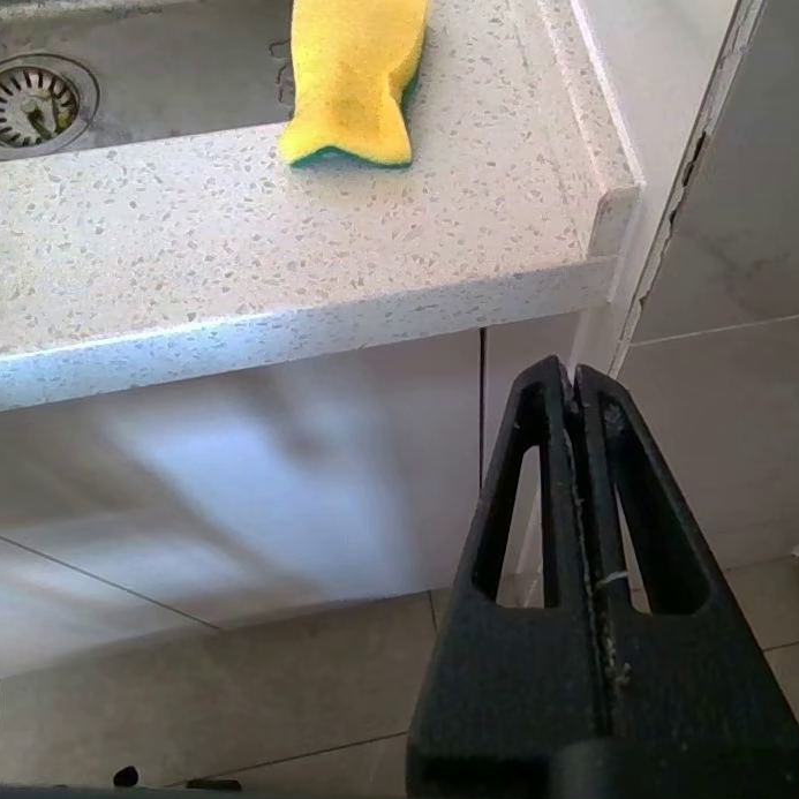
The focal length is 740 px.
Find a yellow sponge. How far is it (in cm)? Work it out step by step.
Location: (354, 36)
Edge pixels: (294, 75), (407, 87)
Size in pixels = sqrt((407 - 294)^2 + (87 - 75)^2) = 114 px
Physical size: about 5.0 cm
Depth = focal length * physical size / size in pixels = 740 * 5.0 / 114 = 32.5 cm
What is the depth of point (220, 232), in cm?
30.3
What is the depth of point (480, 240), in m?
0.302
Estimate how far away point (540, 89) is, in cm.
32.7
